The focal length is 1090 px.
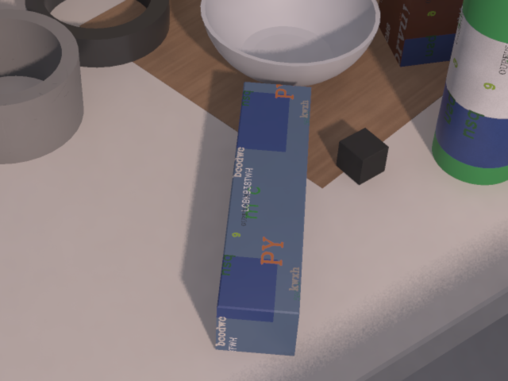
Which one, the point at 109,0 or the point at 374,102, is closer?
the point at 374,102

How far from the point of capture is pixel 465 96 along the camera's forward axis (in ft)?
2.120

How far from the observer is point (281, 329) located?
1.869 ft

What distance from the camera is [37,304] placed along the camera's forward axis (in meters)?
0.605

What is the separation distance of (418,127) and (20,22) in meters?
0.270

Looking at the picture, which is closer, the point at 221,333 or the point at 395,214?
the point at 221,333

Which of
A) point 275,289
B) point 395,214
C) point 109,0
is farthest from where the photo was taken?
point 109,0

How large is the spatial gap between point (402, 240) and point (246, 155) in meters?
0.106

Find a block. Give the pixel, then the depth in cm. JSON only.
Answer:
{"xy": [362, 155], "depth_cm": 66.7}

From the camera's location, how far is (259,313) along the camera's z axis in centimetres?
56.2

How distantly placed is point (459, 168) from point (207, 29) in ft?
0.615

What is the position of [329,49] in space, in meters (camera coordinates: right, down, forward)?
(0.053, -0.099, 0.768)

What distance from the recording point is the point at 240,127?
0.657 meters

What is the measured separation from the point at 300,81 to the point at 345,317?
17.7 centimetres

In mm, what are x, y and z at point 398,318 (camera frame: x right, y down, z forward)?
(81, 72, 609)

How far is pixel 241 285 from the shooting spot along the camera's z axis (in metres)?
0.571

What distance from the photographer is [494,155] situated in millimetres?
667

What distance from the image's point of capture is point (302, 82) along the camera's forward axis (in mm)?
712
